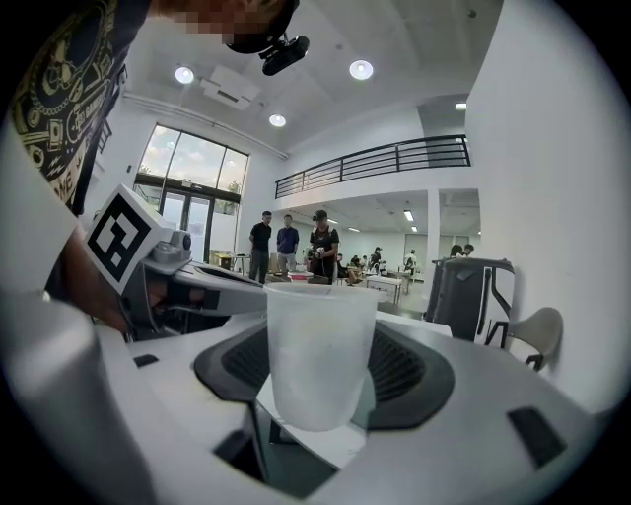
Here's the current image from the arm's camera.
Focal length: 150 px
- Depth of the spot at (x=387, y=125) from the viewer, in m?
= 3.02
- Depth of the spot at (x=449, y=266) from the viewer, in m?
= 1.07
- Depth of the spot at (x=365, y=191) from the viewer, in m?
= 3.27
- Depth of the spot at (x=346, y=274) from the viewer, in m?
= 5.22
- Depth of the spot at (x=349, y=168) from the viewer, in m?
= 3.70
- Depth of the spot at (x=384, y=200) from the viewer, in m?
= 3.66
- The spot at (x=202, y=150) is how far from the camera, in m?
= 3.62
